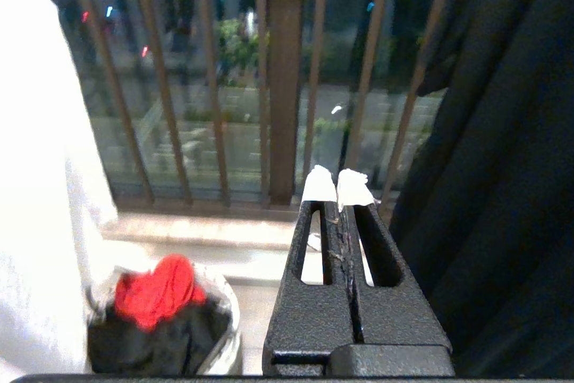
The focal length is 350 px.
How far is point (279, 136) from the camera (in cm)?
99.1
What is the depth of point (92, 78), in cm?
92.1
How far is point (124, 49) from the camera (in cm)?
86.2
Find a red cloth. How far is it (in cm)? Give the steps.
Location: (156, 293)
Edges: (146, 273), (167, 318)
Apparent size = √((167 − 146)² + (318 − 273)²) = 50 px
Actual size ≈ 12.4 cm
Distance = focal length × actual size ÷ apparent size = 350 × 12.4 ÷ 50 = 86.8 cm
